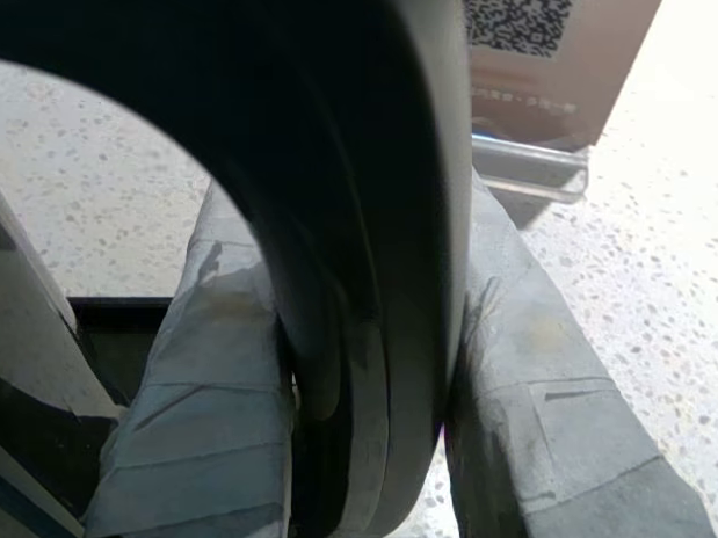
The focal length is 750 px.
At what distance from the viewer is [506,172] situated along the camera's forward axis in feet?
1.08

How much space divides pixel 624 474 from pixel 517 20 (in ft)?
0.77

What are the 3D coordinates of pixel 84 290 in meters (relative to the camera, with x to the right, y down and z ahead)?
(-0.106, 0.008, 0.278)

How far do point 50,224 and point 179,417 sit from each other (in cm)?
24.3

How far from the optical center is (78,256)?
0.29 metres

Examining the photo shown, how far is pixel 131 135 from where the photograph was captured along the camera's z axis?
325mm

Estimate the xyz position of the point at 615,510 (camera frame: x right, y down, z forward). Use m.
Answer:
(0.023, 0.022, 0.071)

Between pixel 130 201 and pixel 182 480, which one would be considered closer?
pixel 182 480

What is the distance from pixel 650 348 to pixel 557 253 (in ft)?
0.16

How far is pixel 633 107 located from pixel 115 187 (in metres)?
0.24

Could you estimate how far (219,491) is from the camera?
72mm

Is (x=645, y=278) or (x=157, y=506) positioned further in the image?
(x=645, y=278)

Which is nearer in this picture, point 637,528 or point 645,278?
point 637,528

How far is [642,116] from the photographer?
1.162 feet

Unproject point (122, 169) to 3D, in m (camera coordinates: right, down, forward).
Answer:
(-0.103, -0.043, 0.313)

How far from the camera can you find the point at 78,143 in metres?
0.32

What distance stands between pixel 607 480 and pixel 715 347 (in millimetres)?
239

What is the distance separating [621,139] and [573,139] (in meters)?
0.04

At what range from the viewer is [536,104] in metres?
0.31

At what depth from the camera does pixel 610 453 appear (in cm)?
7.7

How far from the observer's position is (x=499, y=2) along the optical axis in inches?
10.84
